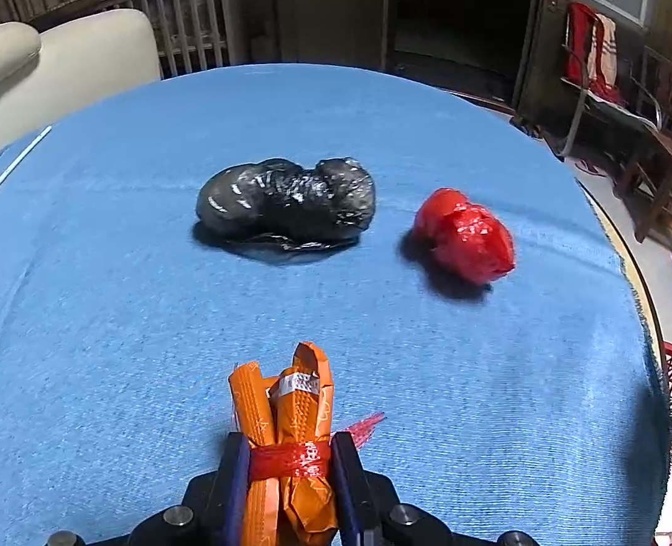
> how far is the crumpled red plastic ball @ (466, 234) from the surface at (54, 138) in real life
I need it in centimeters. Roughly is fine. Reply in plain English.
The straight-line distance between the surface at (54, 138) and the crumpled red plastic ball @ (466, 234) is 59 cm.
> depth of the crumpled black plastic bag @ (286, 206)
I need it in centimeters. Roughly is fine. Reply in plain English.
The crumpled black plastic bag @ (286, 206) appears at a camera distance of 24 cm.
> What's the camera's distance to the crumpled red plastic ball @ (466, 234) in centimeters? Roughly is fine. Reply in plain English.
The estimated depth of the crumpled red plastic ball @ (466, 234) from the camera is 22 cm.
